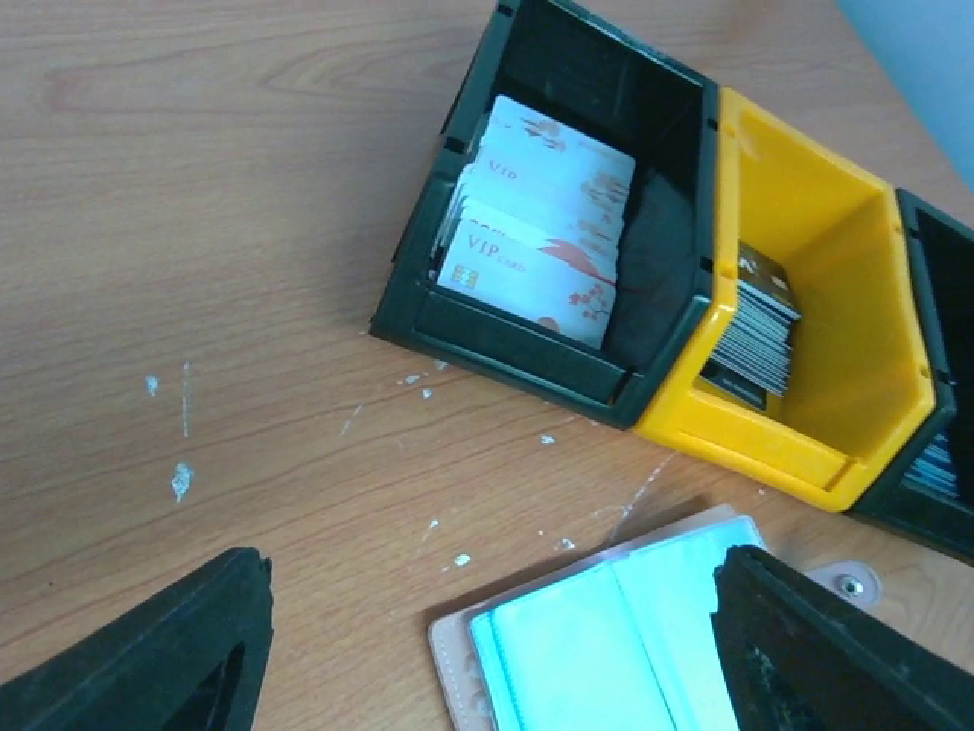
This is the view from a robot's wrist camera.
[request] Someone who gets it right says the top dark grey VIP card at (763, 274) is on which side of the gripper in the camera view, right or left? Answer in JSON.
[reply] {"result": "right"}
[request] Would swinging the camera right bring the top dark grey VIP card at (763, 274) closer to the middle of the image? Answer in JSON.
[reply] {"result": "yes"}
